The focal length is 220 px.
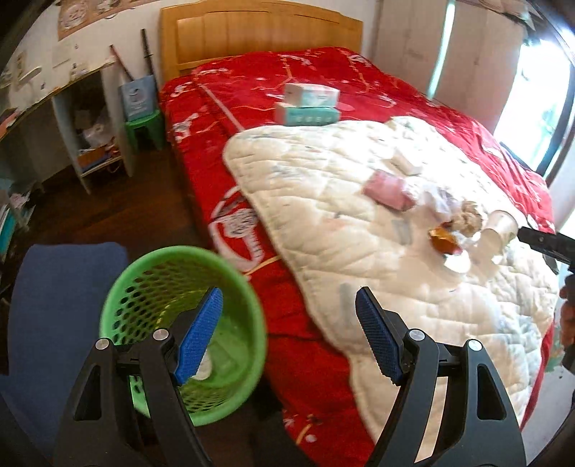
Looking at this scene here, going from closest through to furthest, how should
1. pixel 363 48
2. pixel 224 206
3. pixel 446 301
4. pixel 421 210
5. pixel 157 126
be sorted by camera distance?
1. pixel 446 301
2. pixel 421 210
3. pixel 224 206
4. pixel 157 126
5. pixel 363 48

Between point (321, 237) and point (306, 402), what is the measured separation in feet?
0.672

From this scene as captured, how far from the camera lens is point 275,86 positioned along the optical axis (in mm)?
785

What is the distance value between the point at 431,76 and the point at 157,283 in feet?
7.907

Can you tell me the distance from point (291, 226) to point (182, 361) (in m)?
0.227

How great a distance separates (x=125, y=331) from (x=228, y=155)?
1.308ft

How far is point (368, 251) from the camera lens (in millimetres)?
244

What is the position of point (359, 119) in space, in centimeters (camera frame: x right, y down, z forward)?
(21.5, -34.7, 59.3)

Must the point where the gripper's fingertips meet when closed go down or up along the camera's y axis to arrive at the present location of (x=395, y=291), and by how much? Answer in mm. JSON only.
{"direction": "down", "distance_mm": 29}

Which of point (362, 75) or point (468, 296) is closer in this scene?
point (468, 296)

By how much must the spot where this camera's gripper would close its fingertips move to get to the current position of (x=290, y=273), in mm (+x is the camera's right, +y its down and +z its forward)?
(1, 20, 160)

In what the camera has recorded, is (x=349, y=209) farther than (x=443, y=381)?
Yes

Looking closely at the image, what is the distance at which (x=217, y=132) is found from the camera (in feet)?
1.803

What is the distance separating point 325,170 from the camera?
0.348 m

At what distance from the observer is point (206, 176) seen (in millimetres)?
457

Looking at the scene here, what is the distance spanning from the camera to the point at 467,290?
21.5cm

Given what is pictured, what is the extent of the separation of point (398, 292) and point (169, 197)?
3.751 ft

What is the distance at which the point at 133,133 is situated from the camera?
112.5cm

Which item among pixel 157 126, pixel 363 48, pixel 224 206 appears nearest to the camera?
pixel 224 206

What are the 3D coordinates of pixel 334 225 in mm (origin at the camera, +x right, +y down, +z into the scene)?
(55, -8, 267)

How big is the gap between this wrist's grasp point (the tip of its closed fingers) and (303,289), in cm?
13.3

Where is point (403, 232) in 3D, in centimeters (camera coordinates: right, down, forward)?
(15.3, 0.0, 26.9)

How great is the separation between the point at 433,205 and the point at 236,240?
31.0cm

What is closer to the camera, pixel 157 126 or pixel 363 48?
pixel 157 126

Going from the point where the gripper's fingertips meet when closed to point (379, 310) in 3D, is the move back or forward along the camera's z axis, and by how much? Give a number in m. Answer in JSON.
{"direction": "back", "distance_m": 0.039}

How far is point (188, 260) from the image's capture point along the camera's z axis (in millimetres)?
328

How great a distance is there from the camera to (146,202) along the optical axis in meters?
1.007
